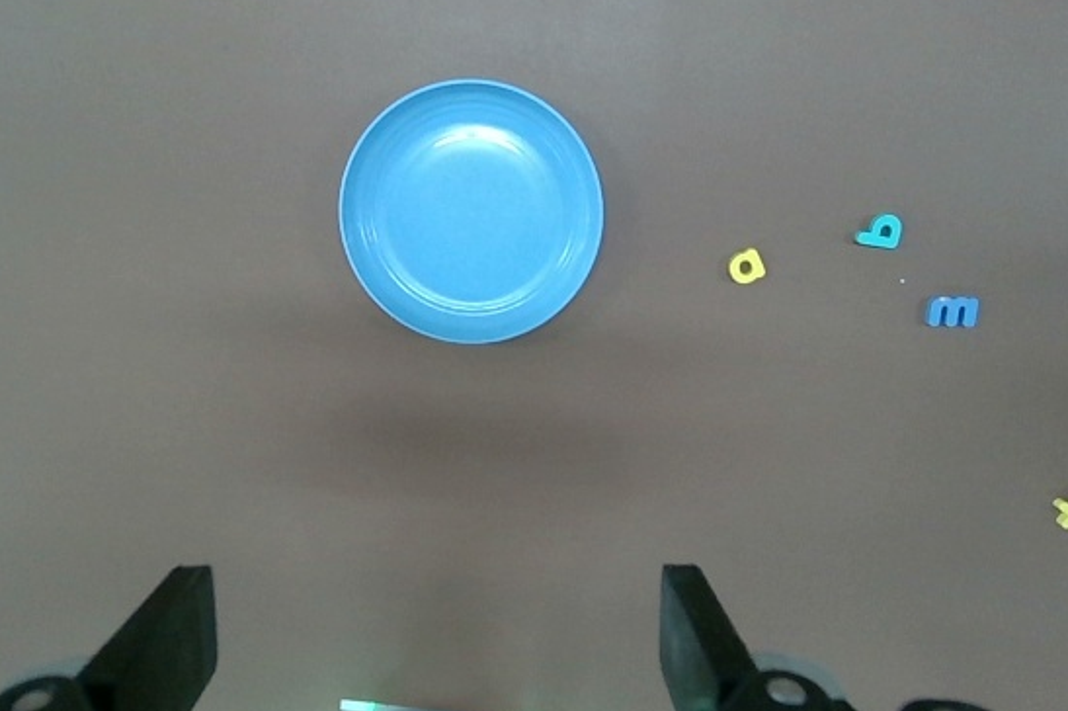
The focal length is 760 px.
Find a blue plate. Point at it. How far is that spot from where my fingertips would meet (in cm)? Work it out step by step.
Where the fingertips would meet: at (440, 581), depth ~ 16.4 cm
Blue plate: at (471, 200), depth ~ 58.4 cm
Ahead = object depth - fingertip depth = 58.4 - 16.4 = 42.0 cm
Right of the fingertips ~ -0.3 cm
Down from the fingertips ~ -13.6 cm
Total distance = sqrt(ahead**2 + right**2 + down**2) = sqrt(42.0**2 + (-0.3)**2 + (-13.6)**2) = 44.1 cm
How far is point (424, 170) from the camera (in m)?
0.580
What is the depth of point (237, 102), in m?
0.579
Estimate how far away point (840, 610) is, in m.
0.651
